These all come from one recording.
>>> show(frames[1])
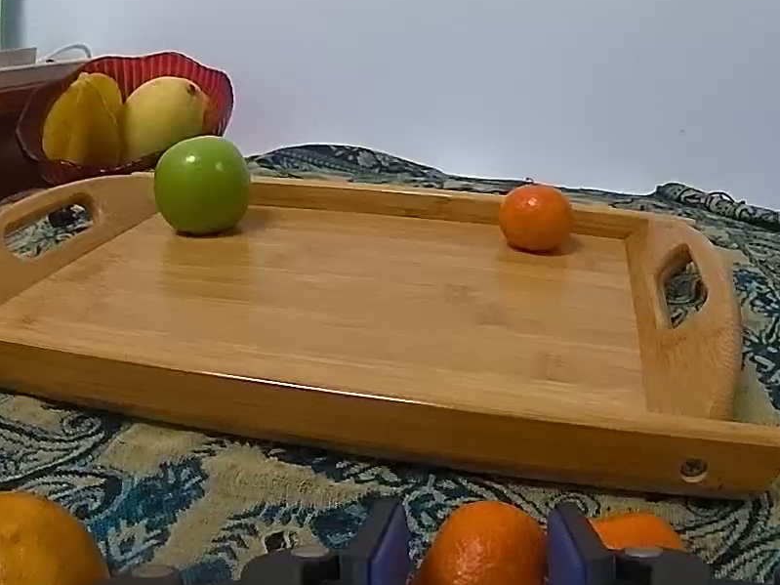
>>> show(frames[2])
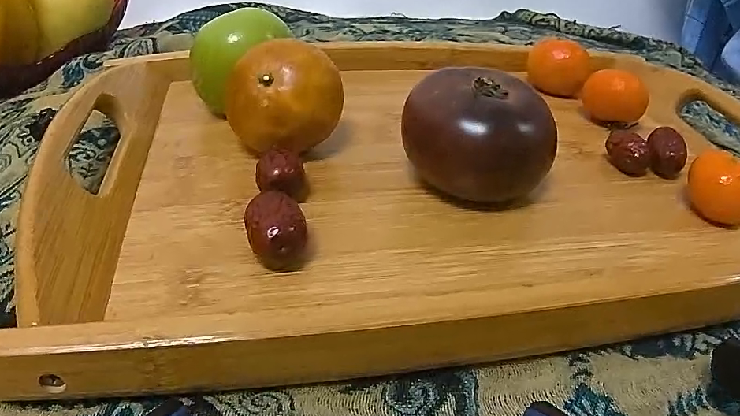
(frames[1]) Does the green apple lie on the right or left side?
Left.
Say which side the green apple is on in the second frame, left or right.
Left.
